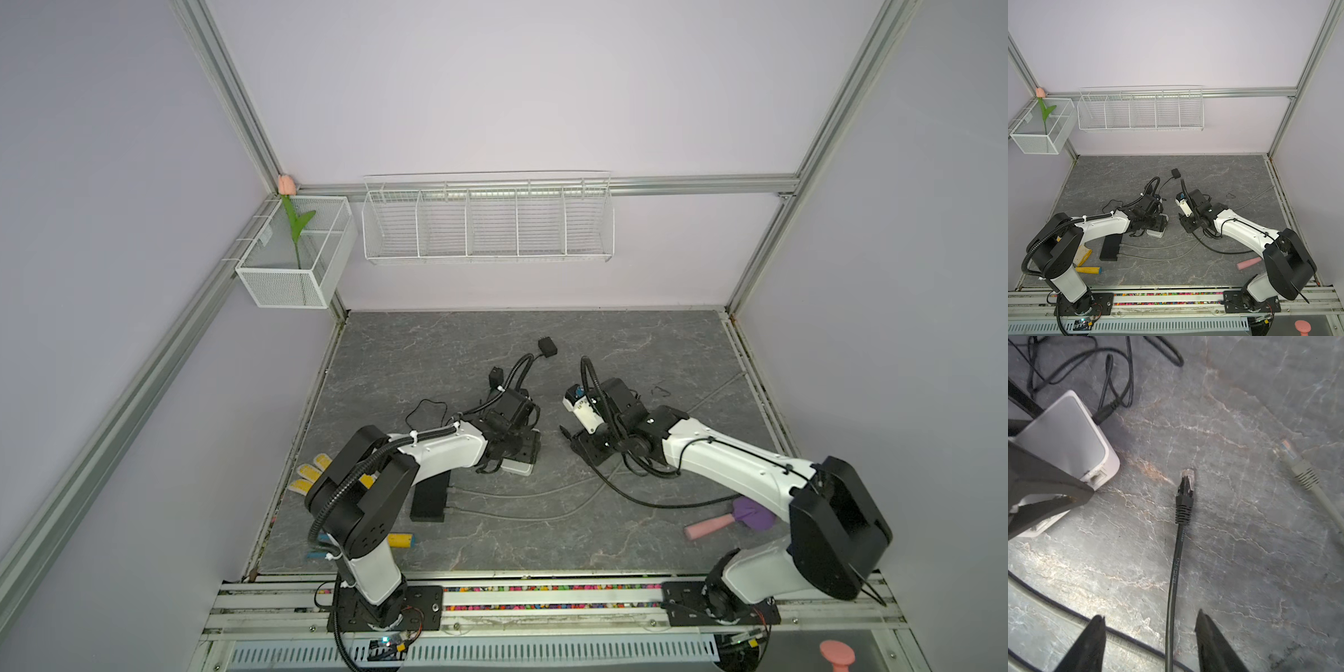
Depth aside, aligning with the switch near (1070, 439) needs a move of 58 millimetres to the left and 63 millimetres up.
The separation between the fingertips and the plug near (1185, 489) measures 106 millimetres.
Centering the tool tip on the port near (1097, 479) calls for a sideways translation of 39 millimetres to the left.
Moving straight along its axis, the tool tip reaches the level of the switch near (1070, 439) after 99 millimetres.
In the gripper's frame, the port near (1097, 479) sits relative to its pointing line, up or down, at 37 millimetres up.
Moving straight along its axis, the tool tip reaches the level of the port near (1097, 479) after 90 millimetres.
